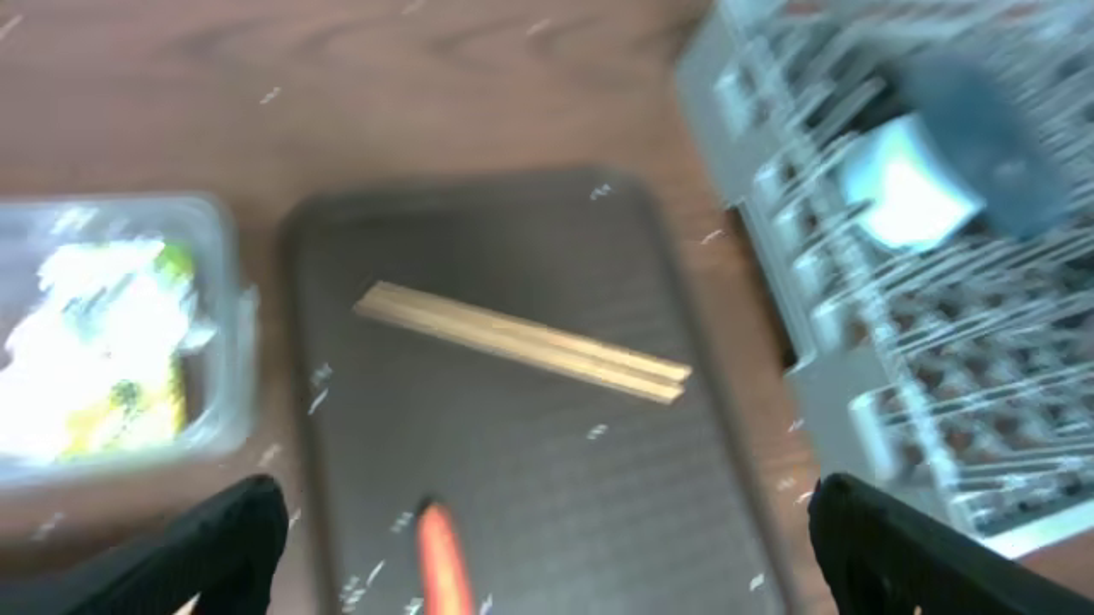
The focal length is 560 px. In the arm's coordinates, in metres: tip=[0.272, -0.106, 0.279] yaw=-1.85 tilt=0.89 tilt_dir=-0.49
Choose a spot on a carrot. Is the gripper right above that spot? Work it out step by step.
Carrot: at (441, 564)
Where the gripper would land: (439, 534)
Offset right in the image ≈ 0.003 m
Offset up in the image ≈ -0.017 m
Image right, in the arm's axes = (cos(yaw), sin(yaw)) = (cos(-1.85), sin(-1.85)) = (-0.276, -0.961)
Image up, in the arm's axes = (-sin(yaw), cos(yaw)) = (0.961, -0.276)
Move = offset right · image right + offset up · image up = 0.003 · (-0.276, -0.961) + (-0.017) · (0.961, -0.276) = (-0.017, 0.002) m
Goal = tip + move = (0.272, -0.106) + (-0.017, 0.002) = (0.255, -0.104) m
Length of the move = √((-0.017)² + 0.002²) = 0.017 m
Lined up (within 0.02 m)? 0.017 < 0.02, so yes
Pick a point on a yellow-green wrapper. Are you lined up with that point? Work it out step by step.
Yellow-green wrapper: at (147, 393)
Where the gripper would land: (439, 534)
Offset right in the image ≈ -0.176 m
Offset up in the image ≈ 0.074 m
Image right, in the arm's axes = (cos(yaw), sin(yaw)) = (cos(-1.85), sin(-1.85)) = (-0.276, -0.961)
Image up, in the arm's axes = (-sin(yaw), cos(yaw)) = (0.961, -0.276)
Move = offset right · image right + offset up · image up = -0.176 · (-0.276, -0.961) + 0.074 · (0.961, -0.276) = (0.120, 0.149) m
Goal = tip + move = (0.272, -0.106) + (0.120, 0.149) = (0.392, 0.043) m
Length of the move = √(0.120² + 0.149²) = 0.191 m
Lined up (within 0.02 m)? 0.191 ≥ 0.02, so no
